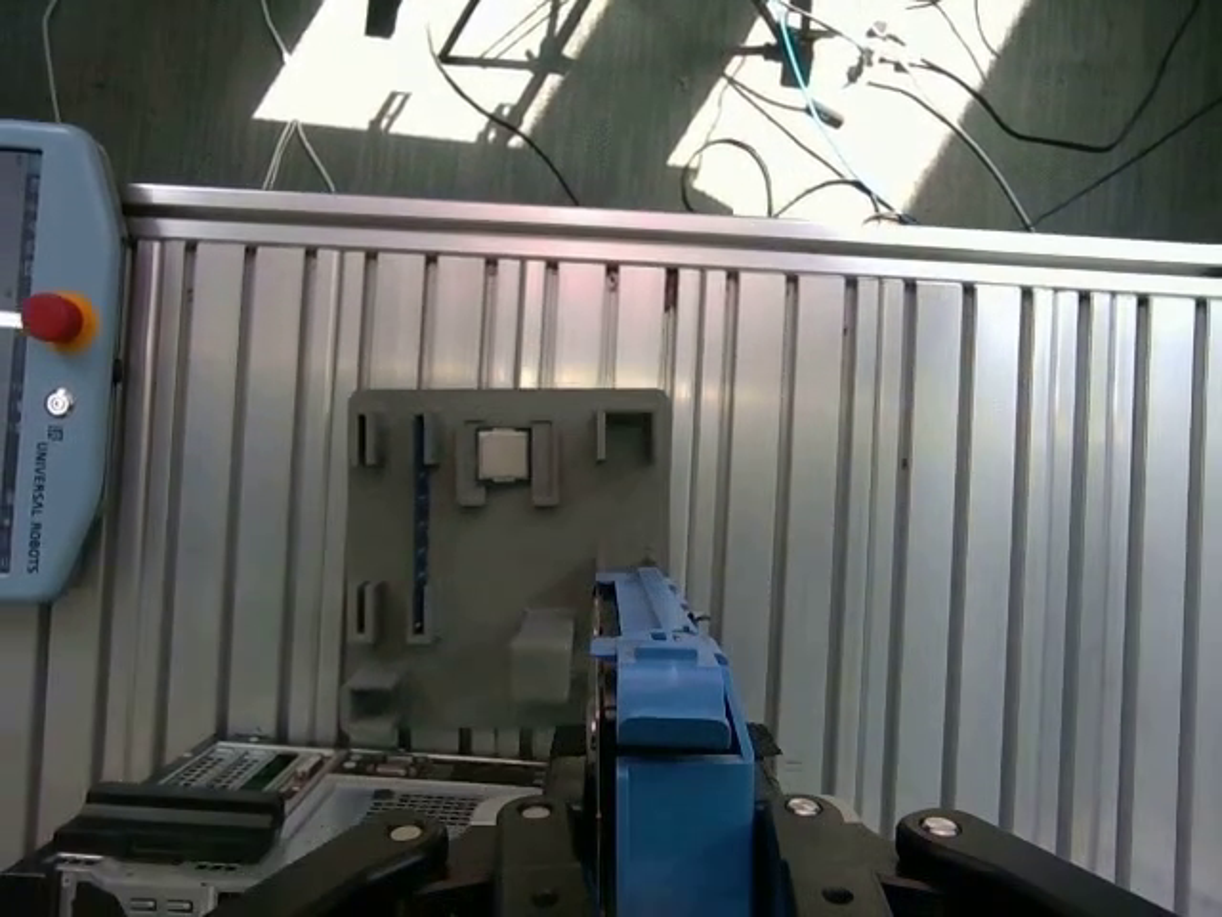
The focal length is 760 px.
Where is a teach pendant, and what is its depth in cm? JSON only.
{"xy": [48, 365], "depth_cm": 46.0}
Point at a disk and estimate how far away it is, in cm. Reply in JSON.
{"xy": [671, 719], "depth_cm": 12.0}
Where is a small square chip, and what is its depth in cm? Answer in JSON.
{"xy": [503, 451], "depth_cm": 48.0}
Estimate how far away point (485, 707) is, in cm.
48.3
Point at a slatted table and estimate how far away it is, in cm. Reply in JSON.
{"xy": [917, 478], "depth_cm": 50.4}
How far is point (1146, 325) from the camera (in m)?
0.513
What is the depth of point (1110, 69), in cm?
138.7
